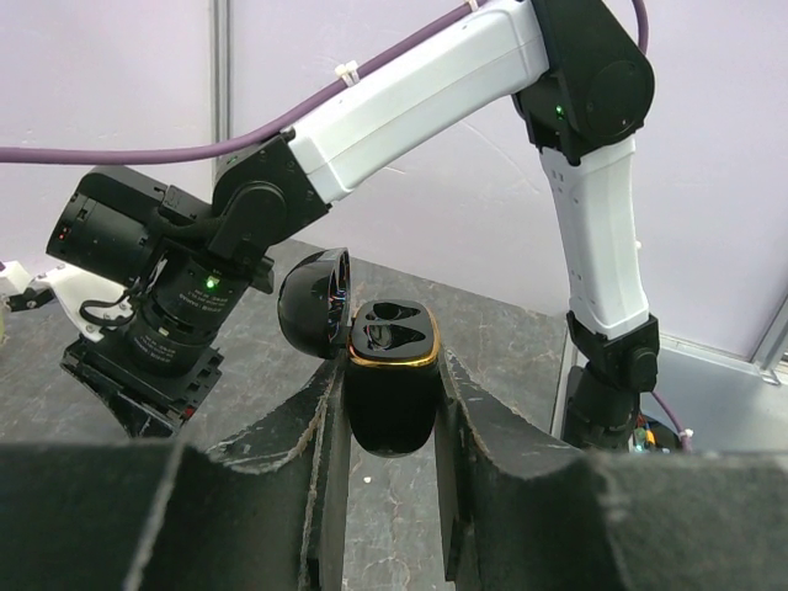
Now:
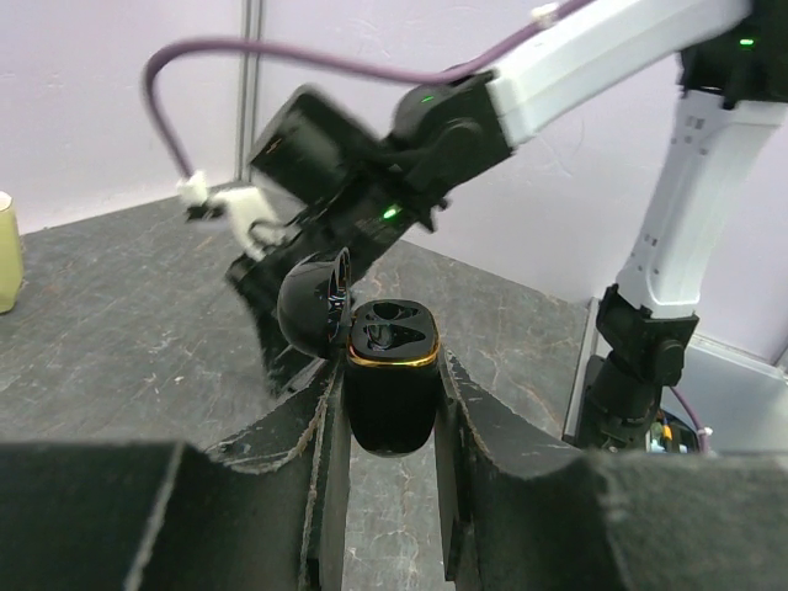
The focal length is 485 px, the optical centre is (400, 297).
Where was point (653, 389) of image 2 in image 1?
[631, 396]
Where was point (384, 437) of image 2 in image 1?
on the gripper
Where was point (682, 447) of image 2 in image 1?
[665, 450]
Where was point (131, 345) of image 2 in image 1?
hidden
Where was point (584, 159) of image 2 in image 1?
hidden
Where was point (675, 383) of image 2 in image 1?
[651, 389]
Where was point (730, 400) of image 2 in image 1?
[710, 400]
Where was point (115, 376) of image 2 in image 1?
[100, 425]
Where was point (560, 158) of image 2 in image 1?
[528, 176]
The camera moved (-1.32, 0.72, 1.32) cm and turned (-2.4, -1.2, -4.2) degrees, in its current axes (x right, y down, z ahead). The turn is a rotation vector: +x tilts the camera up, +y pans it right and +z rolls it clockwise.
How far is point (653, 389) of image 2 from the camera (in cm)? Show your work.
In image 1: (631, 396)
Lens distortion: small
Corrected for the turn = (631, 396) rotated by (2.4, 1.2, 4.2) degrees = (634, 393)
Parallax in x = 634 - 653 = -19 px
Pixels from centre = 634 - 400 = 234 px
Depth = (focal length * move right - pixels from centre * move ahead) / parallax = (485 * (-1.32) - 234 * 1.32) / (-19) = (-640.2 - 308.88) / (-19) = -949.08 / (-19) = 50.0 cm
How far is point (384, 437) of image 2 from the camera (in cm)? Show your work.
In image 1: it moves with the camera, so can't triangulate
Estimated depth ~ 12.3 cm
